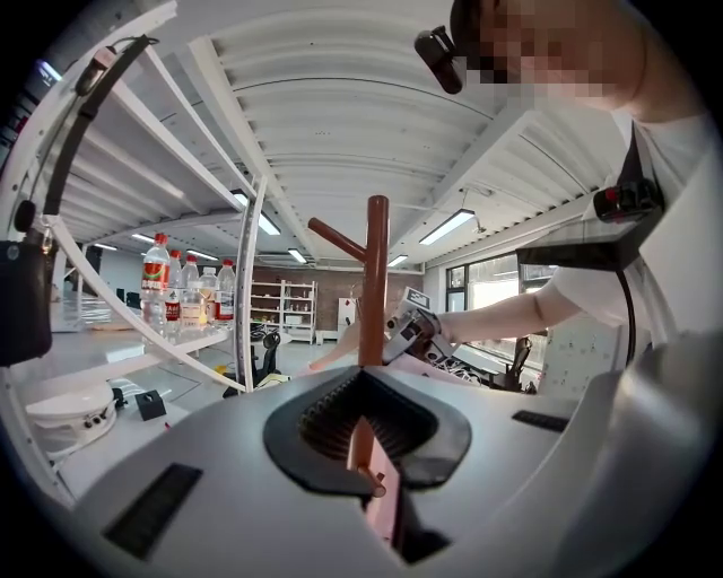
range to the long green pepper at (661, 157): Not in this picture
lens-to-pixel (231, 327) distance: 46cm
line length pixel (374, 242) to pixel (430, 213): 218cm
